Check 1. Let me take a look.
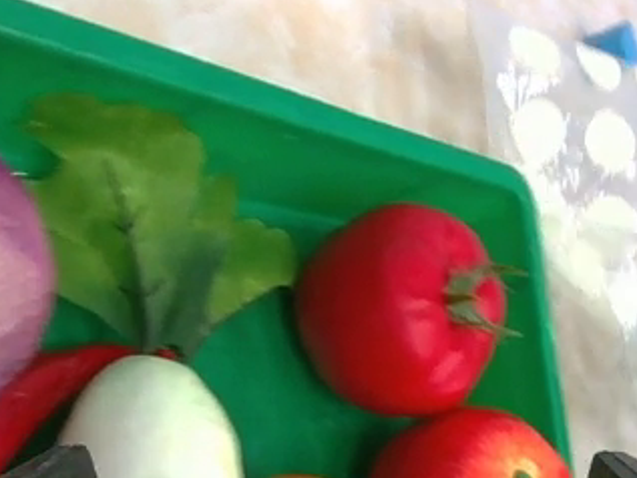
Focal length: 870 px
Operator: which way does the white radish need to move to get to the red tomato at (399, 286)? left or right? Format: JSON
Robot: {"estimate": "right"}
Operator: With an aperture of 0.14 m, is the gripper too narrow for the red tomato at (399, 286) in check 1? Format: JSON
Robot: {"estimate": false}
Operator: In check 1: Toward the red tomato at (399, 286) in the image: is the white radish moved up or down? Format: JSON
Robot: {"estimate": "up"}
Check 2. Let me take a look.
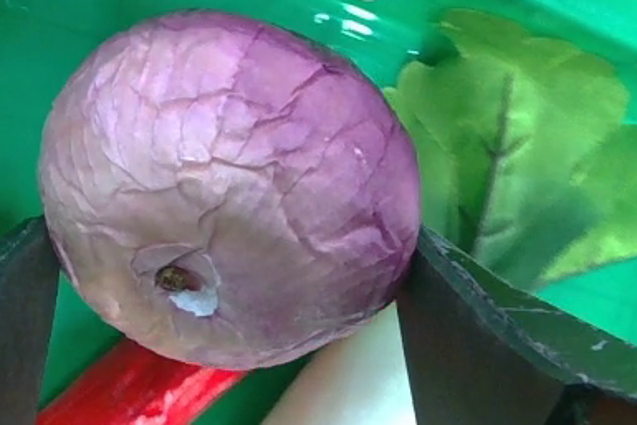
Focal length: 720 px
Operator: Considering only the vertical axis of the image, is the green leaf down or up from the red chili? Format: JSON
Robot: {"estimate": "up"}
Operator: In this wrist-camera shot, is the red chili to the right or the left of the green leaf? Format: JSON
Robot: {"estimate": "left"}
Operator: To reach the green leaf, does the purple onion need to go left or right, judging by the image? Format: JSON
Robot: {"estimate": "right"}
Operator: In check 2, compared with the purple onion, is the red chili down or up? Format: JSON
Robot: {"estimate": "down"}
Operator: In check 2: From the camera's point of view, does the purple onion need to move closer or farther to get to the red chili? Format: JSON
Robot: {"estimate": "farther"}
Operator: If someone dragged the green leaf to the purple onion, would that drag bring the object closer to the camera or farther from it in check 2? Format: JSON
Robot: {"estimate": "closer"}
